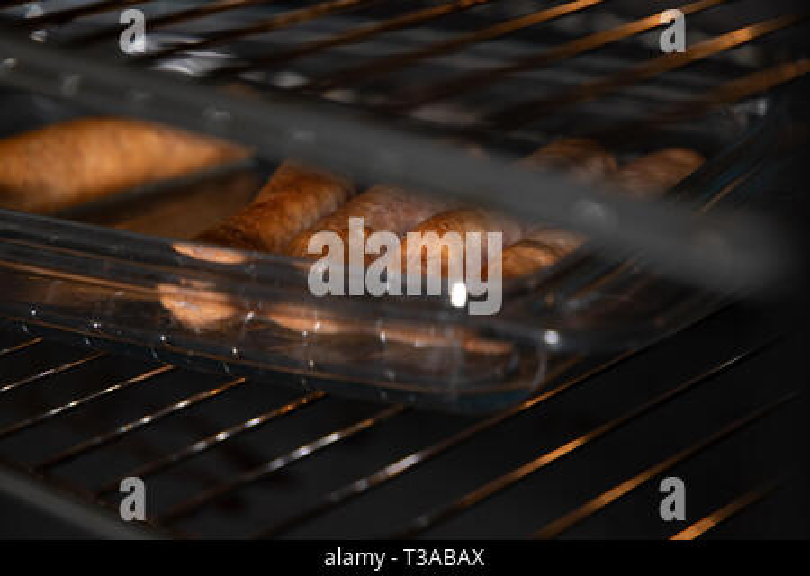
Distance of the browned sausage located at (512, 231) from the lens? I'd say 29.2 inches.
